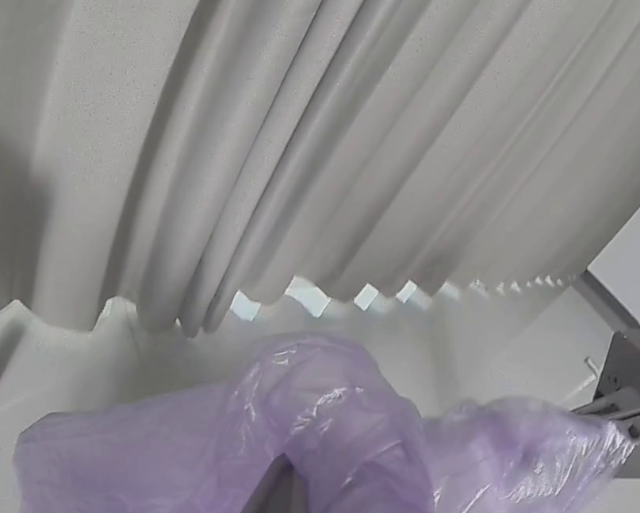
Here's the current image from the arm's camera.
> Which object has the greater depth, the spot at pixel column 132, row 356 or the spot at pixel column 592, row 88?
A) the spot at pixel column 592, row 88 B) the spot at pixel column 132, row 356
A
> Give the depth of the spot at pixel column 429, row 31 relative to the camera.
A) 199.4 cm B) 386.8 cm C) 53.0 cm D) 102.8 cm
C
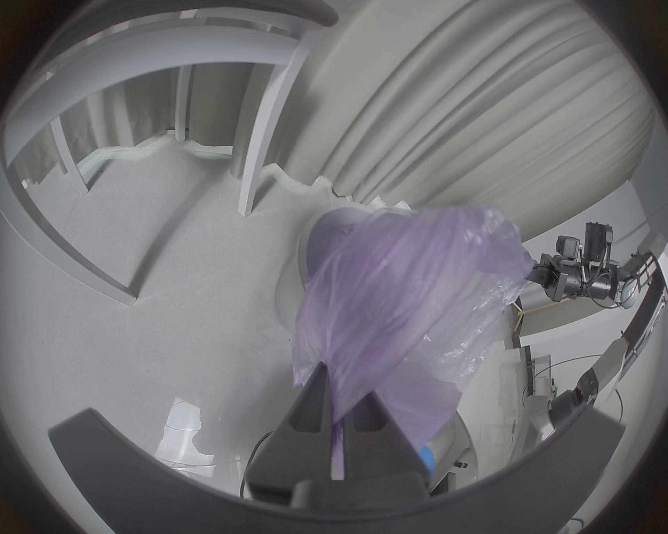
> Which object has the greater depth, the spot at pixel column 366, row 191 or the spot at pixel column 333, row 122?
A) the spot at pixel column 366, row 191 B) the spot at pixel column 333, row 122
A
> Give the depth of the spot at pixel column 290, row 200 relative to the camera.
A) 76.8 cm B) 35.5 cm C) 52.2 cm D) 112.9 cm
C
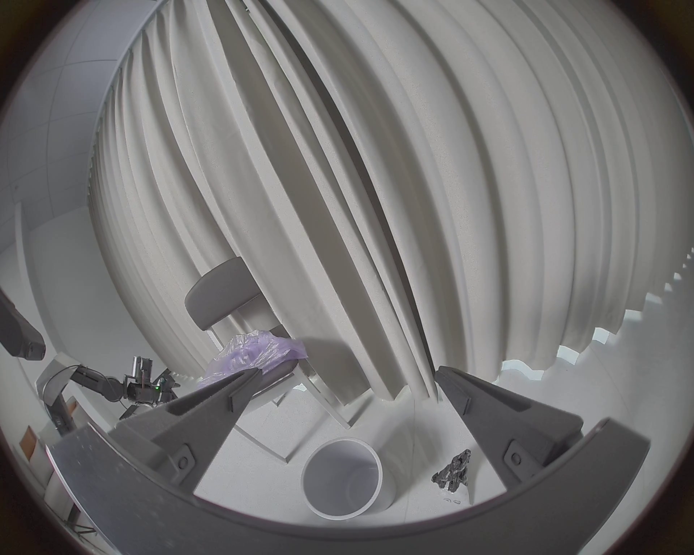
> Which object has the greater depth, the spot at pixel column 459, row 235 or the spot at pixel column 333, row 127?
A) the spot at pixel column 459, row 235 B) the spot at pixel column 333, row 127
A
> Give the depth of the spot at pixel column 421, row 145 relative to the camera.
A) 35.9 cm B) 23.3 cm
A
